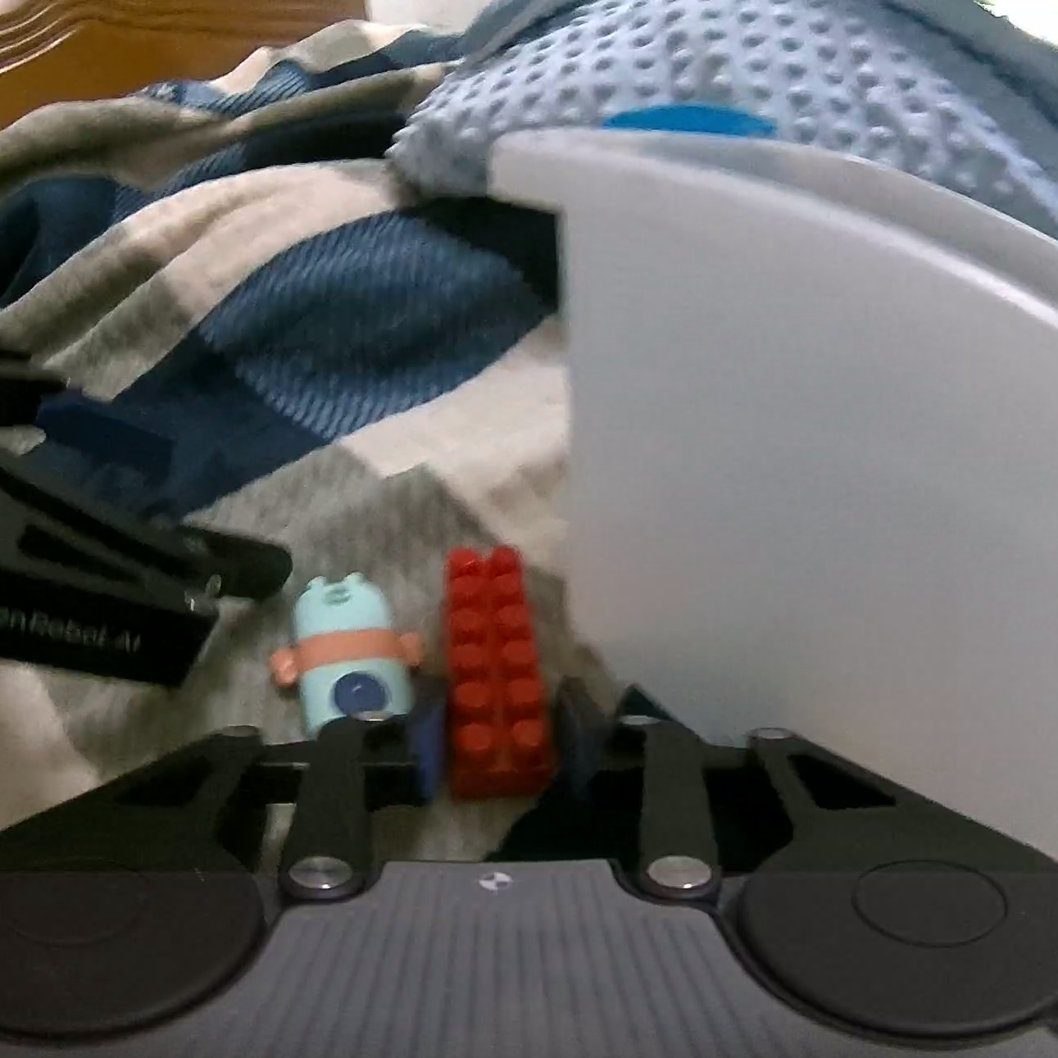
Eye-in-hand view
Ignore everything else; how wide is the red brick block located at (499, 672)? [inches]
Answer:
0.8 inches
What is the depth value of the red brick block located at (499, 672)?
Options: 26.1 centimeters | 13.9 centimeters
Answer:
13.9 centimeters
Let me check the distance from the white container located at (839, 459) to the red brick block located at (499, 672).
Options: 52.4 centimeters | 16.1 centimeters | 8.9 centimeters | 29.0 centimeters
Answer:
8.9 centimeters
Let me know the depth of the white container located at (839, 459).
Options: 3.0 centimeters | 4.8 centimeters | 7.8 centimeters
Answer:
7.8 centimeters
